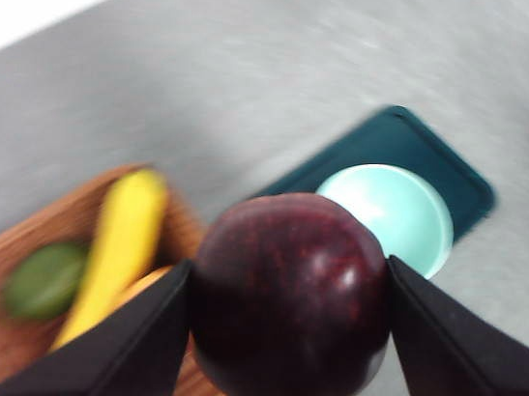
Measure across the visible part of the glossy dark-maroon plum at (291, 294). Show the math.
Real span ≈ 4.9 cm
Endpoints: (191, 294), (386, 294)
Apparent span = 386 − 191 = 195 px
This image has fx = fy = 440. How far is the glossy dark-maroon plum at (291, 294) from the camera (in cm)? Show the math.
Depth = focal length × real span / apparent span = 440 × 4.9 / 195 = 11.1 cm
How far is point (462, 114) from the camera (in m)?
0.518
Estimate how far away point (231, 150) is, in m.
0.490
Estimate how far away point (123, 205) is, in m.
0.362
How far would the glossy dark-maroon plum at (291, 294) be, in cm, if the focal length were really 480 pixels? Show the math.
Depth = focal length × real span / apparent span = 480 × 4.9 / 195 = 12.1 cm
